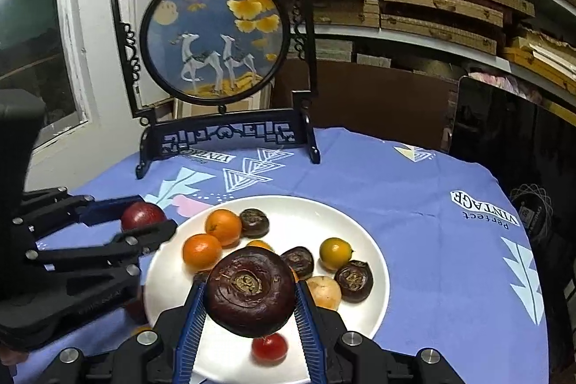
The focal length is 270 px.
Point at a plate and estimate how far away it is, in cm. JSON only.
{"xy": [304, 222], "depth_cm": 35.2}
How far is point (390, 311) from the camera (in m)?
0.246
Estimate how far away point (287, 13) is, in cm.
40.6
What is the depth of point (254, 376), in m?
0.196
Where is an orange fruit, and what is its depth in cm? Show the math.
Location: (223, 224)
Edges: (210, 214), (238, 238)
Apparent span = √((238 - 210)² + (238 - 214)²) = 37 px
Physical span ≈ 4.5 cm
Distance from the camera = focal length × physical span / apparent span = 270 × 4.5 / 37 = 32.8 cm
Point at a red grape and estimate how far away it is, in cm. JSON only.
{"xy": [270, 350], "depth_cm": 20.5}
